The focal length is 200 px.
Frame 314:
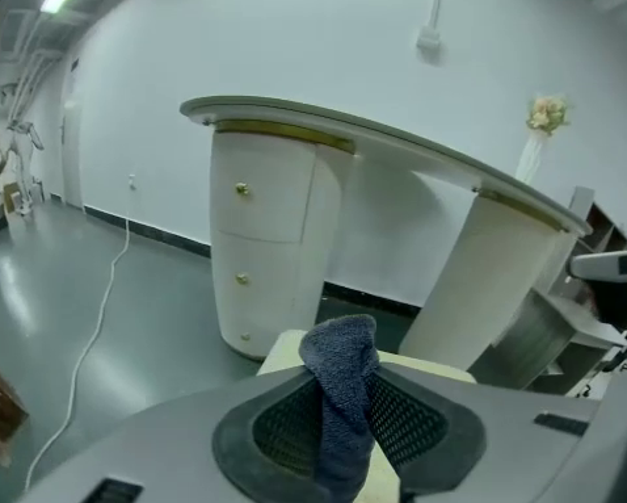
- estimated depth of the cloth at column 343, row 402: 83 millimetres
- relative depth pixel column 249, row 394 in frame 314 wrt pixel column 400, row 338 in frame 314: -784 millimetres
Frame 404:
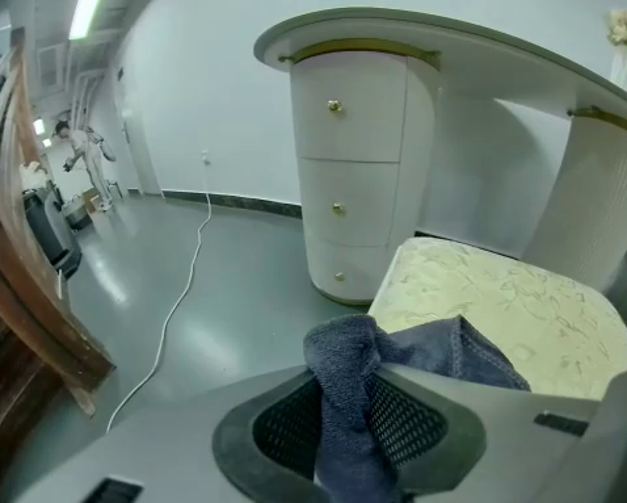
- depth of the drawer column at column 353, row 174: 420 millimetres
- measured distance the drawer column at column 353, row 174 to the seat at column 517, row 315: 393 millimetres
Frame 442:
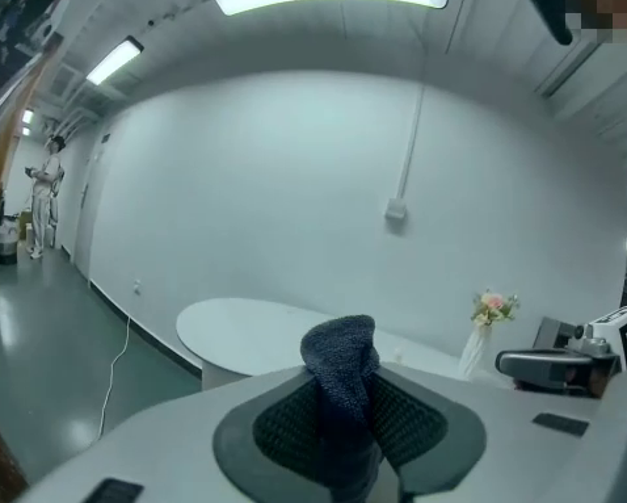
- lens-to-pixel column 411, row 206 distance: 884 millimetres
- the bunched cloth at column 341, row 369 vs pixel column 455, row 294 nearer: the bunched cloth at column 341, row 369
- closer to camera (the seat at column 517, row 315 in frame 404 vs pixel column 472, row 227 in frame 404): the seat at column 517, row 315 in frame 404
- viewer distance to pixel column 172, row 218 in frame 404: 1542 millimetres
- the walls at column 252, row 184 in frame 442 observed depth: 1109 millimetres
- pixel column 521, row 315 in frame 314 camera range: 719 millimetres
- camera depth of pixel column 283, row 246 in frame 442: 1035 millimetres
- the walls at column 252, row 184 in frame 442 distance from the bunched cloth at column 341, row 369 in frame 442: 1175 millimetres
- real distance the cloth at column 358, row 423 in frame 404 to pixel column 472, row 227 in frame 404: 989 millimetres
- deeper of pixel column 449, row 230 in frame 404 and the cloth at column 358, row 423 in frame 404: pixel column 449, row 230 in frame 404
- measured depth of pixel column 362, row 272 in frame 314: 982 millimetres
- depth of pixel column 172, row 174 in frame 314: 1078 millimetres
